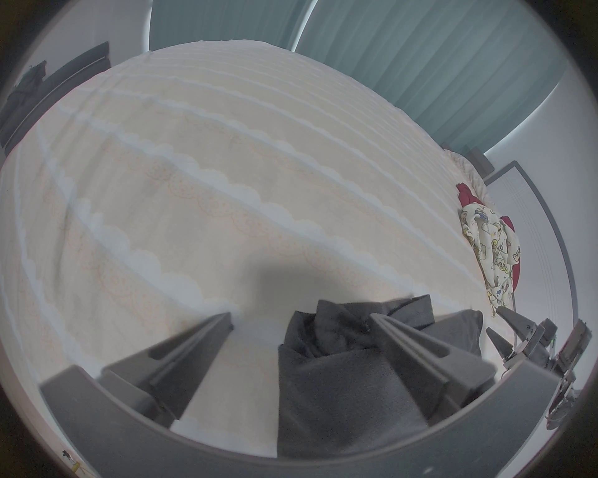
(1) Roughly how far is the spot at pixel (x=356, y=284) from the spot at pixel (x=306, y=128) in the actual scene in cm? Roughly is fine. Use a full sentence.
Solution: In the real scene, the spot at pixel (x=356, y=284) and the spot at pixel (x=306, y=128) are separated by 20 cm, point to point.
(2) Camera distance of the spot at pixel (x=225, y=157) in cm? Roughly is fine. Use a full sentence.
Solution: The spot at pixel (x=225, y=157) sits 12 cm from the camera.
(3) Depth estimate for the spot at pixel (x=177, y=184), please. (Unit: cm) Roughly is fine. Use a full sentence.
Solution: The distance between the lens and the spot at pixel (x=177, y=184) is 10 cm.
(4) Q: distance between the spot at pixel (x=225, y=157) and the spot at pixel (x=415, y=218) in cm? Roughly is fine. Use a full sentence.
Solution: The vector from the spot at pixel (x=225, y=157) to the spot at pixel (x=415, y=218) has a length of 24 cm.
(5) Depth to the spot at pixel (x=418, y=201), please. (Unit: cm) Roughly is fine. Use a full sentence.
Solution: The distance between the lens and the spot at pixel (x=418, y=201) is 22 cm.
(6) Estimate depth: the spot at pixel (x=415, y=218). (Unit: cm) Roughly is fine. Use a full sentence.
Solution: The camera is separated from the spot at pixel (x=415, y=218) by 19 cm.
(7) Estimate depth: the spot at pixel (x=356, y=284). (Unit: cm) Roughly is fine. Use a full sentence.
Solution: In this image, the depth of the spot at pixel (x=356, y=284) is roughly 12 cm.
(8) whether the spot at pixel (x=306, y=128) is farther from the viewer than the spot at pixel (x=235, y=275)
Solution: yes
